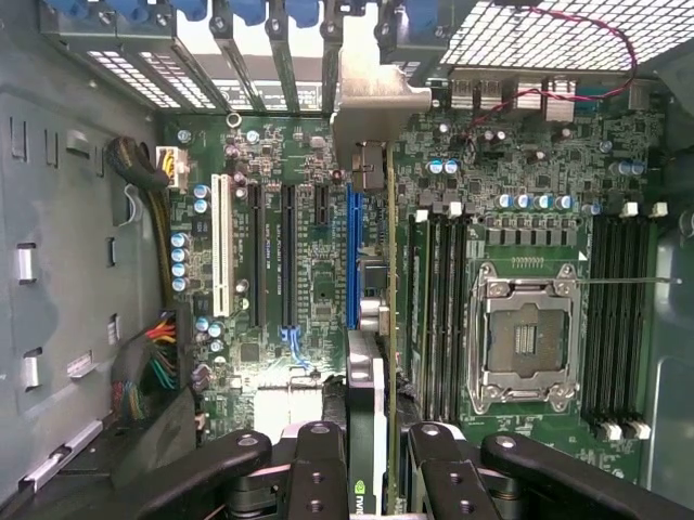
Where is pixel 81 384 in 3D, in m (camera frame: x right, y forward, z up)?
(-0.114, 0.182, -0.051)

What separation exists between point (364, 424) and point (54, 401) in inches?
4.91

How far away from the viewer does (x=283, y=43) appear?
0.530 ft

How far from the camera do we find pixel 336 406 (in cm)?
13.2

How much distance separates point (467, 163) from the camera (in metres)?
0.27

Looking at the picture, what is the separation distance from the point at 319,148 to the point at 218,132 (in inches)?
2.47

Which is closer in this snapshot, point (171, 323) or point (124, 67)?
point (124, 67)

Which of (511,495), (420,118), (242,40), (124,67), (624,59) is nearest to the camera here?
(511,495)

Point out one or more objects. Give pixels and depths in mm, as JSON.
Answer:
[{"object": "open processor socket", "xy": [529, 342], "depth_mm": 285}]

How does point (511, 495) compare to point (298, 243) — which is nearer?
point (511, 495)

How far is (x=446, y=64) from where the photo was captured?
231 mm

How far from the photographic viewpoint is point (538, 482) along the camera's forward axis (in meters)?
0.09

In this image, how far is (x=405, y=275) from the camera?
10.86 inches

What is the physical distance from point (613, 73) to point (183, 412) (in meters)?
0.31

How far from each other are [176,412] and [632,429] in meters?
0.29

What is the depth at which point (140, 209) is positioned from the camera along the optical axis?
8.81 inches

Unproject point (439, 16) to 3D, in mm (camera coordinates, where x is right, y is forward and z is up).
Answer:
(35, 158, 93)

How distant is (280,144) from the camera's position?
266mm
